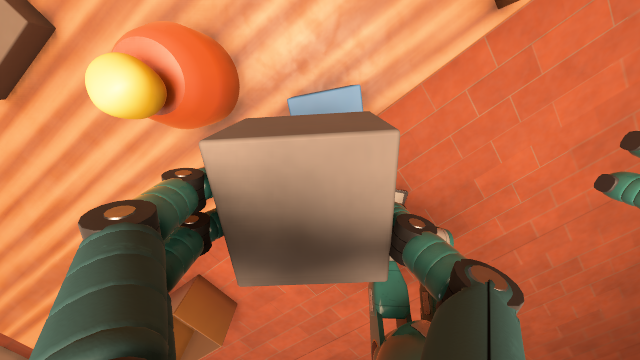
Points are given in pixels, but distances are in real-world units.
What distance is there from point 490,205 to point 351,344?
4.640ft

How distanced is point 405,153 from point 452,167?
0.887ft

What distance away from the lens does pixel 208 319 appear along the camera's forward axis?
4.352 feet

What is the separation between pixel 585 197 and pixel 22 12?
2.088 meters

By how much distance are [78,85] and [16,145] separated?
0.143 meters

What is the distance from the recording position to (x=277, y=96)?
0.296m

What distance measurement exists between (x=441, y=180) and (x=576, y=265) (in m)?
1.157

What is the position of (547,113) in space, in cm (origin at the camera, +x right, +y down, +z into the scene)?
(109.5, -32.0, 108.1)

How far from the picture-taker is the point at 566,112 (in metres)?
1.080

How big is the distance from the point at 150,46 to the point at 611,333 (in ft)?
10.080

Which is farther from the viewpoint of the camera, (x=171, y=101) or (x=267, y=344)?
(x=267, y=344)

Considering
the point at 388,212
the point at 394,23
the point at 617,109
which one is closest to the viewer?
the point at 388,212

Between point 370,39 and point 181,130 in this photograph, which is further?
point 181,130

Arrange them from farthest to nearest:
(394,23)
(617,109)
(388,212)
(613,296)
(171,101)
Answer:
(613,296)
(617,109)
(394,23)
(171,101)
(388,212)

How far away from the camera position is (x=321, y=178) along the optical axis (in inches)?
3.68

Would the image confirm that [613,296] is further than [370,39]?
Yes

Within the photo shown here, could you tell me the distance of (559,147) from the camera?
114.6cm

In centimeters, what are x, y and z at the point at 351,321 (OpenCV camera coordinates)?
(22.9, 102.9, 163.4)

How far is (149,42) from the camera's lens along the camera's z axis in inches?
7.70

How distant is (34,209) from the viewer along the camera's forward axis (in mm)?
358

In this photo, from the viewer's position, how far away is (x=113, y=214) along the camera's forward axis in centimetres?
6.4

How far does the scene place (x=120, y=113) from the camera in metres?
0.176

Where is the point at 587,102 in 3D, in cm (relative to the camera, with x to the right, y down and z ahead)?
(126.6, -36.7, 106.3)
